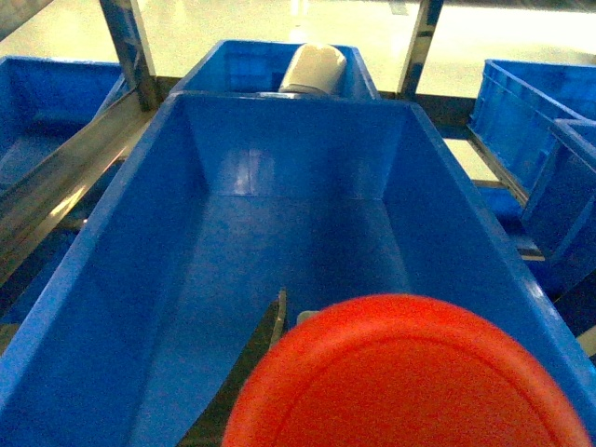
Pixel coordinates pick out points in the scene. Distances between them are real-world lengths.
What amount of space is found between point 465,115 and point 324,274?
0.721 metres

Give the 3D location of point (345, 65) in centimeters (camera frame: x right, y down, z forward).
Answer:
(9.3, -37.5, 84.2)

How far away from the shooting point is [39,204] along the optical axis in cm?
57.5

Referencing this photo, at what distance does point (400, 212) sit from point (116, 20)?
2.488ft

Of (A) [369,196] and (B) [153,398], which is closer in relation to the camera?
(B) [153,398]

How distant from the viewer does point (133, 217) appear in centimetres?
35.7

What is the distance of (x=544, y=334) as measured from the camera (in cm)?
25.0

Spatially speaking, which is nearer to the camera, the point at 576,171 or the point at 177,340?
the point at 177,340

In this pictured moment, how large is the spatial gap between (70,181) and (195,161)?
25.5 centimetres

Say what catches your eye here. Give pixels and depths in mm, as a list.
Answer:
- red button (410,377): 93 mm

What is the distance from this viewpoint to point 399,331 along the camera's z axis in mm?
95

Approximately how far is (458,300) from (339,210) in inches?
10.89

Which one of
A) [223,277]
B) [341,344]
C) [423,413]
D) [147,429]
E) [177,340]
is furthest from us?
[223,277]

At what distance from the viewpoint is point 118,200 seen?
328 mm

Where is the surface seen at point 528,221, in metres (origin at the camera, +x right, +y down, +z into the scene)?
(0.372, -0.017, 0.616)

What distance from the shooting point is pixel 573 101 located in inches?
37.62

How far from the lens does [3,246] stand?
500 mm

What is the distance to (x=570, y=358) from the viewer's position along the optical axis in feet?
0.769
